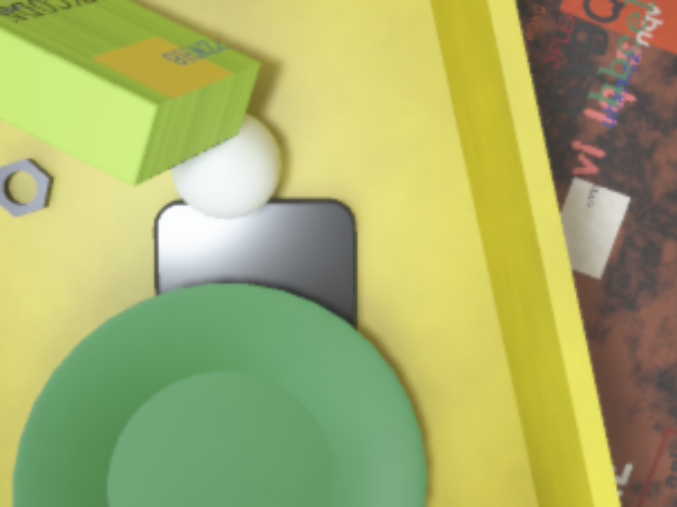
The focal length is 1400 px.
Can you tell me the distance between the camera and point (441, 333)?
1.761 ft

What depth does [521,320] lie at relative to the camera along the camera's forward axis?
0.452 m

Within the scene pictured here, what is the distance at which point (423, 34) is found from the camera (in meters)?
0.528

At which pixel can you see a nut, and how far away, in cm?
(5, 195), 52.3 cm

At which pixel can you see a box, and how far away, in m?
[79,68], 0.426 m

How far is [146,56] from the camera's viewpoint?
17.75 inches

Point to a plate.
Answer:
(220,490)

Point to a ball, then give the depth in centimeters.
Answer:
(231, 173), 49.1 centimeters

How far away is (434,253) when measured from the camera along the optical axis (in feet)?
1.753

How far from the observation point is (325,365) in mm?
519

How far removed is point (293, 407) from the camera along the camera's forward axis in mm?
525

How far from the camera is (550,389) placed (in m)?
0.414
